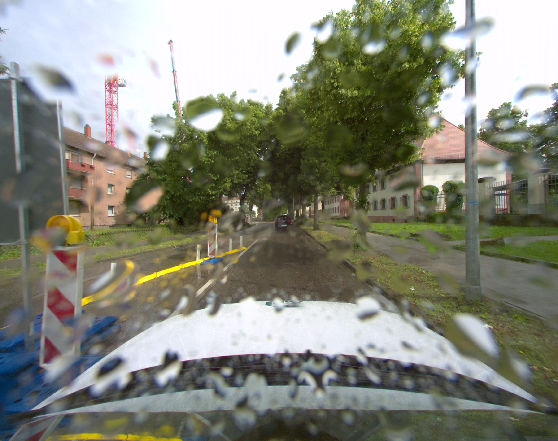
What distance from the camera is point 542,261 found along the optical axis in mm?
5360

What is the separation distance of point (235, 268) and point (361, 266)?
12.9ft

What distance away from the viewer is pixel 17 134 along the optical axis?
2374 millimetres

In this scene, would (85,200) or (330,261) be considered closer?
(330,261)

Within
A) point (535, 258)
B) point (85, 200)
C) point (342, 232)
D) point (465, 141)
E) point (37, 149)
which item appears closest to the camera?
point (37, 149)

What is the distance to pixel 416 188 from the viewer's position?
84.2ft

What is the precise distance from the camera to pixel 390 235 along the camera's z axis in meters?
12.8

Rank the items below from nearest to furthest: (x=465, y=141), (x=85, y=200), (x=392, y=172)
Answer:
(x=465, y=141) < (x=85, y=200) < (x=392, y=172)

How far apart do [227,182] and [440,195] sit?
2343 cm

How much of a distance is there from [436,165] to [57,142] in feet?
101

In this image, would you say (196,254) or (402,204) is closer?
(196,254)

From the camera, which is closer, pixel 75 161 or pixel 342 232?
pixel 342 232

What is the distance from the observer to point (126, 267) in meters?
2.29

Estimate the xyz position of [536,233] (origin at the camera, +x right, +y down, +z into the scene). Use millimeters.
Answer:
(11544, 551, 10149)

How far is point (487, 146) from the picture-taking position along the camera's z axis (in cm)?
2598

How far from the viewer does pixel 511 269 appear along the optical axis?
501 cm

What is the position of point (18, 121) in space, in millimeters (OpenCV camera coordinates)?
(-2798, -1051, 2466)

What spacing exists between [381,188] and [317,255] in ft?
101

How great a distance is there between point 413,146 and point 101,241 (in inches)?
309

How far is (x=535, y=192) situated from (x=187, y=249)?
1949 centimetres

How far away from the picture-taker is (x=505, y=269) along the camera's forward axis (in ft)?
16.6

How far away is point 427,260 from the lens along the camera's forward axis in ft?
20.4

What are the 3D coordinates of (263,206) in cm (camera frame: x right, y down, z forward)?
(-459, -442, 7047)
